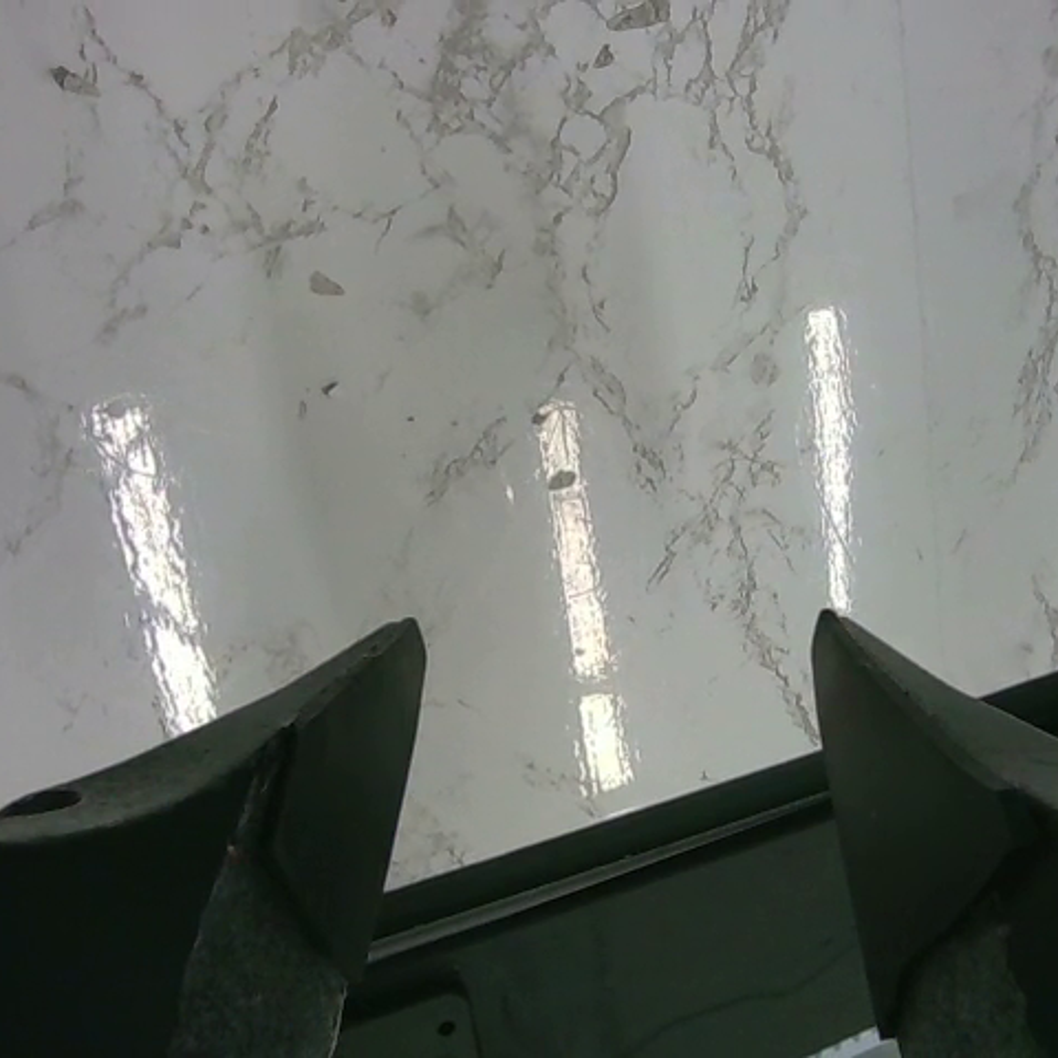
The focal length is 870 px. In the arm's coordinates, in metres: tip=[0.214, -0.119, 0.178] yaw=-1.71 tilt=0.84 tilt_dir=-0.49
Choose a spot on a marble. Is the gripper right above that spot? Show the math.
Marble: pixel (602, 340)
Going straight down, the gripper lands at: (449, 538)
Error right in the image ≈ 0.058 m
Error up in the image ≈ 0.072 m
Image right, in the arm's axes = (cos(yaw), sin(yaw)) = (cos(-1.71), sin(-1.71)) = (-0.139, -0.990)
Image up, in the arm's axes = (-sin(yaw), cos(yaw)) = (0.990, -0.139)
Move = error right × image right + error up × image up = 0.058 × (-0.139, -0.990) + 0.072 × (0.990, -0.139) = (0.063, -0.067) m
Goal = tip + move = (0.214, -0.119) + (0.063, -0.067) = (0.277, -0.186) m
Distance to move = √(0.063² + (-0.067)²) = 0.092 m
Lined up (within 0.02 m)? 0.092 ≥ 0.02, so no
